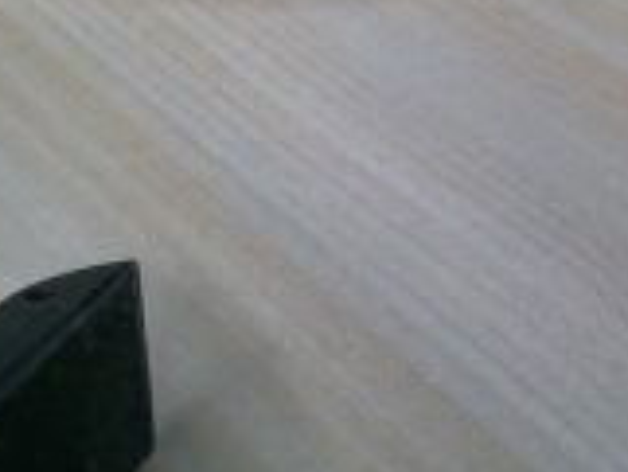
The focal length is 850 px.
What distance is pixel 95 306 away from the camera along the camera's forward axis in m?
0.08

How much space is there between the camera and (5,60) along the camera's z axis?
134 millimetres

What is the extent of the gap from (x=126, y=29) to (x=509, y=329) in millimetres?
74

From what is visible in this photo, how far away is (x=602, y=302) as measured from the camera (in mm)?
102

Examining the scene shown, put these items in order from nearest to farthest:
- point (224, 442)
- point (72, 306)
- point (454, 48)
point (72, 306) < point (224, 442) < point (454, 48)

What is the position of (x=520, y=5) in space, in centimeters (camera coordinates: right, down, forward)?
(3.1, -3.5, 12.5)

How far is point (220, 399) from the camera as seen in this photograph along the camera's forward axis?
10.5 centimetres

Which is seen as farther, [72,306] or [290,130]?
[290,130]

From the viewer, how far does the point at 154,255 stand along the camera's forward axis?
11.5cm

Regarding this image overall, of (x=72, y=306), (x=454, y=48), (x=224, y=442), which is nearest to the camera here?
(x=72, y=306)

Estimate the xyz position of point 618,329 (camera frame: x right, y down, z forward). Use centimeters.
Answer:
(3.8, 1.2, 10.0)

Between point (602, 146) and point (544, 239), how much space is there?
0.02 meters

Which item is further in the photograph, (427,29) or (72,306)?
(427,29)

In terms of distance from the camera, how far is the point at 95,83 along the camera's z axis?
130mm

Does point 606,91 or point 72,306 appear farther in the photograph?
point 606,91

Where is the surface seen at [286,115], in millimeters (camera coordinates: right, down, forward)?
(-3, -17, 122)

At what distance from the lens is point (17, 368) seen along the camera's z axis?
0.219 feet

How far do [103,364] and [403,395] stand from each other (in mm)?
38

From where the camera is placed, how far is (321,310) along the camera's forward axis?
0.11 meters

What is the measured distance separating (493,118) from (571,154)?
1.2cm

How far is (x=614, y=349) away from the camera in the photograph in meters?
0.10

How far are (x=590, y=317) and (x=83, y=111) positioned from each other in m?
0.08

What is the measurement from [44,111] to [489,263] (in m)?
0.07
